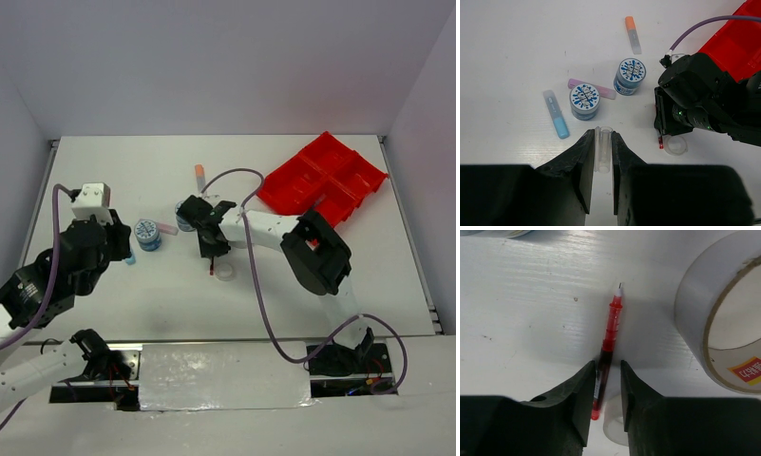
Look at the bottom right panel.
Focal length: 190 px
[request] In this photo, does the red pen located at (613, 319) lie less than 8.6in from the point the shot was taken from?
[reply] yes
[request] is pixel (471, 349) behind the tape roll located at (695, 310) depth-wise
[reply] yes
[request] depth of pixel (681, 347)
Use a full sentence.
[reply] The distance from the camera to pixel (681, 347) comes out to 5.5in.
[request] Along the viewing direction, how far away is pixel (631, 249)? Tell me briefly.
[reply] The depth of pixel (631, 249) is 4.3in.
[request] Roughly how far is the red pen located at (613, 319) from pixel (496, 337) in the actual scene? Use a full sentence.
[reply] The distance from the red pen located at (613, 319) to pixel (496, 337) is 3.5in.
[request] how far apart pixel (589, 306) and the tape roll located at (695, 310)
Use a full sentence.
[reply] Taking depth into account, pixel (589, 306) and the tape roll located at (695, 310) are 2.6in apart.
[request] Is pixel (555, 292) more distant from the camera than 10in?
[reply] no
